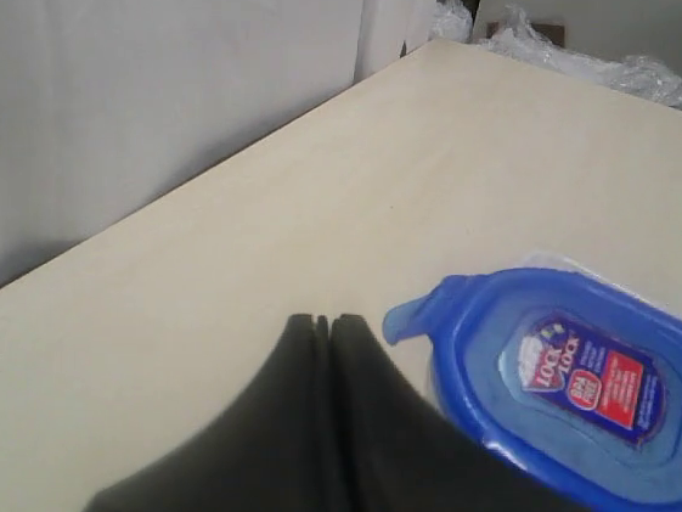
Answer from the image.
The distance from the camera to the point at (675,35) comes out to 81.0 inches.
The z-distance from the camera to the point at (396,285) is 18.3 inches.
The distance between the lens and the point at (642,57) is 59.6 inches.
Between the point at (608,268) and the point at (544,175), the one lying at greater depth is the point at (544,175).
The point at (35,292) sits 16.2 inches from the camera.
